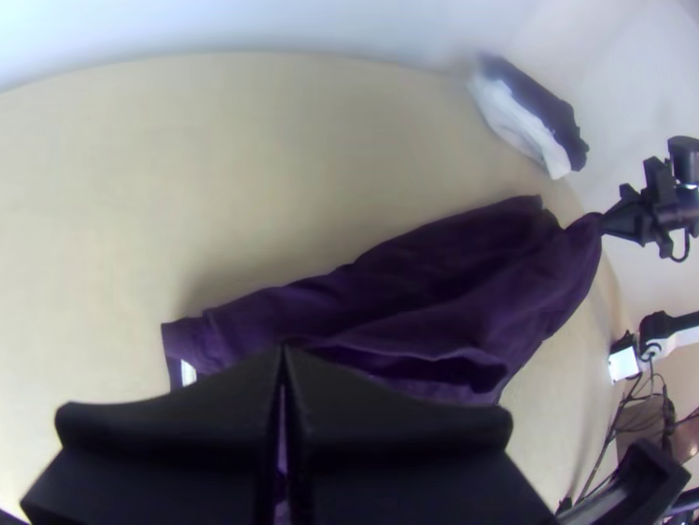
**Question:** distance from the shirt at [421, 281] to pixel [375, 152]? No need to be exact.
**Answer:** 0.18 metres

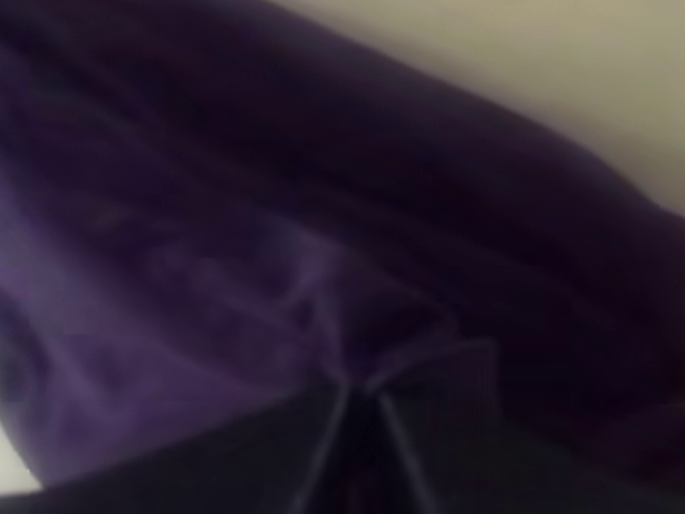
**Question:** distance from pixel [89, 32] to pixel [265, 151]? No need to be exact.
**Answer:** 0.10 metres

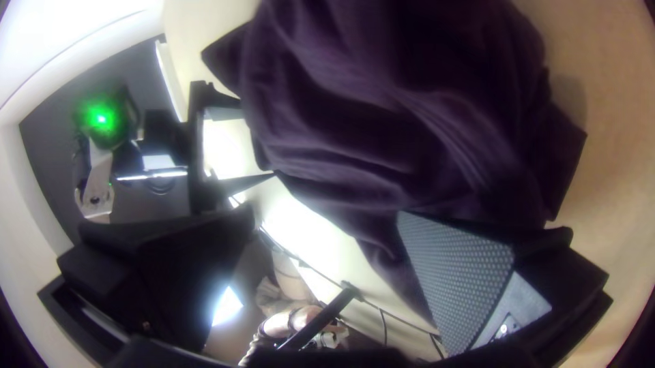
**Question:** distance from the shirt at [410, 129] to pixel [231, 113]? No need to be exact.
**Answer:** 0.23 metres

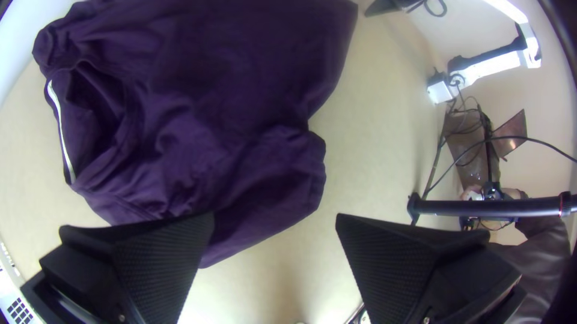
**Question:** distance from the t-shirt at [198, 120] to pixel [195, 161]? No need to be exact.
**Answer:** 0.05 metres

